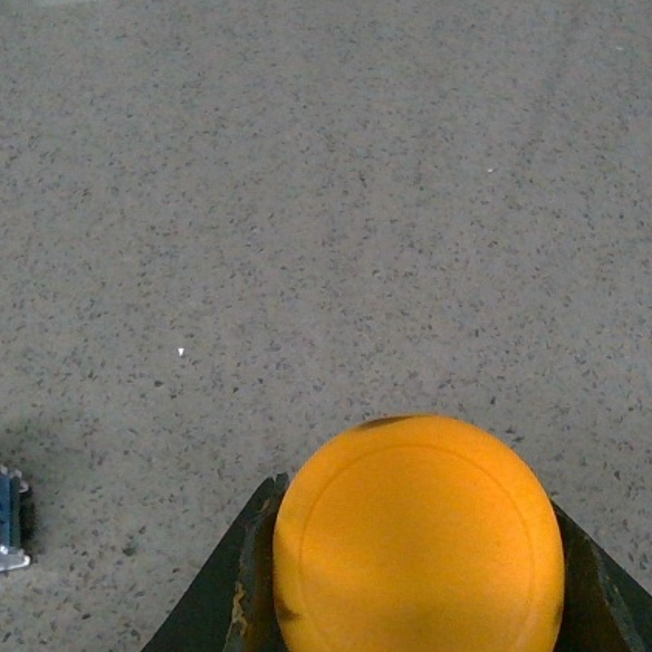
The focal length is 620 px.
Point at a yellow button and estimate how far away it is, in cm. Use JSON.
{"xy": [418, 567], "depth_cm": 7.5}
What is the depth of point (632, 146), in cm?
32.2
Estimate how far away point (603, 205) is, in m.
0.298
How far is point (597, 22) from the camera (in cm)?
38.2
